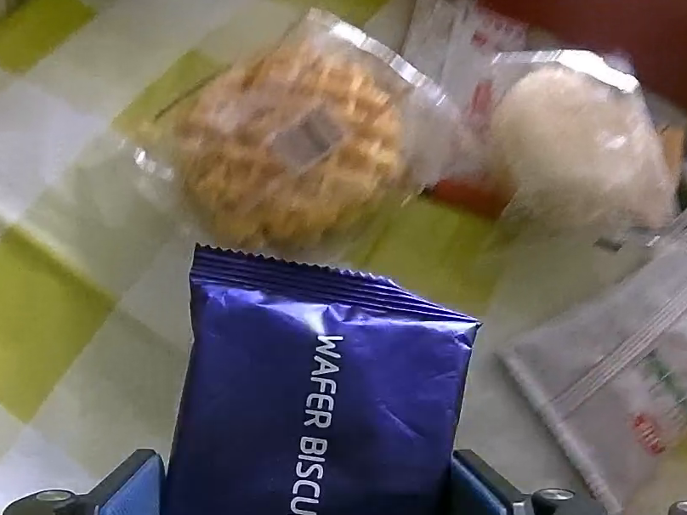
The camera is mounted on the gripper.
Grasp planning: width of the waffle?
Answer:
8.3 cm
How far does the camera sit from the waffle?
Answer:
21.4 cm
